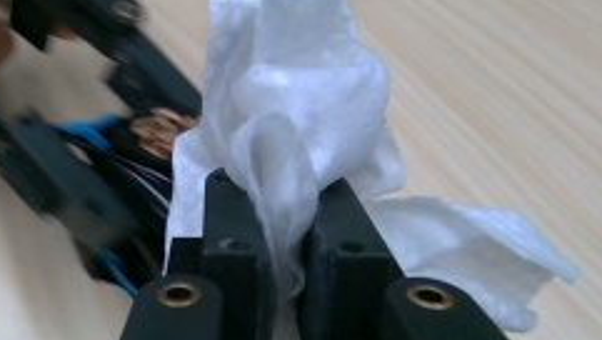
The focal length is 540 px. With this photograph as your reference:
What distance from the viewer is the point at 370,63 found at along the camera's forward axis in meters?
0.096

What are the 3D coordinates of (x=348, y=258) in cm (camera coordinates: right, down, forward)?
(0.6, 1.2, 7.3)

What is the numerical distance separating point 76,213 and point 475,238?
0.287 ft

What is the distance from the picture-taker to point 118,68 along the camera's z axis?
149 mm

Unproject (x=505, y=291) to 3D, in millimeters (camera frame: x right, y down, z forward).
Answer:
(37, 22, 108)

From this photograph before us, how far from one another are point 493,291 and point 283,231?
1.78 inches

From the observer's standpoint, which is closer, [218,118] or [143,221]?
[218,118]

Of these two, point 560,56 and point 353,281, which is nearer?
point 353,281

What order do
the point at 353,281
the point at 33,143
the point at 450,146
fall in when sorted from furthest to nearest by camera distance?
the point at 450,146
the point at 33,143
the point at 353,281

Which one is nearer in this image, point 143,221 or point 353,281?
point 353,281

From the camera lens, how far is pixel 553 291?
197mm

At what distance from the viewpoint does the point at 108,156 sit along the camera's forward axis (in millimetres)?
133

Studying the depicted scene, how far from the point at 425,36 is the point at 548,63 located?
2.25 inches

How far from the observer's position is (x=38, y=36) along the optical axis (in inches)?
6.91

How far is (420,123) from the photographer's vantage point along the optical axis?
241 millimetres

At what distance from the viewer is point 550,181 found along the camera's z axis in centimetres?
22.9

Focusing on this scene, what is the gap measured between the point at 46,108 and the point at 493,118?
7.59 inches

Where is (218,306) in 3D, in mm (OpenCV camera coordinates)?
(-10, 16, 64)

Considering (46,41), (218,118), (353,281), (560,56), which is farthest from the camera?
(560,56)

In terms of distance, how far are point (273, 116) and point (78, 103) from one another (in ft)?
0.550

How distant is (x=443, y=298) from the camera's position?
70 millimetres

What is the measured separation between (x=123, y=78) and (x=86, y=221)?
0.148 ft

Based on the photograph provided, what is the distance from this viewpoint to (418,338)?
6.2 centimetres
